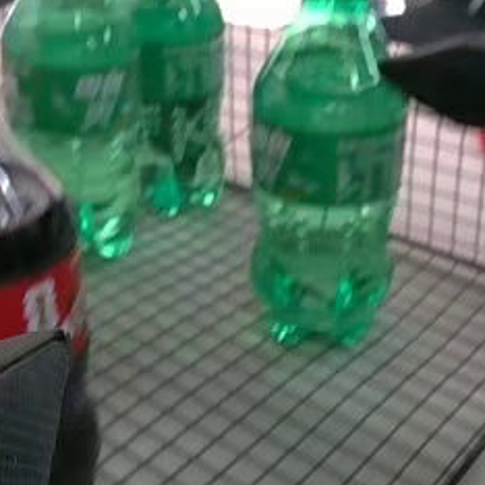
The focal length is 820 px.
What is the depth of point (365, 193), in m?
0.32
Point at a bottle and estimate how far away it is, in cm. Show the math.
Position in the image: (326, 117)
Edges: (251, 143), (403, 143)
Size in pixels = 403 - 251 = 152 px
Actual size ~ 5.8 cm
Distance = focal length * actual size / size in pixels = 820 * 5.8 / 152 = 31.3 cm
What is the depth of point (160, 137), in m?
0.43
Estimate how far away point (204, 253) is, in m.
0.42
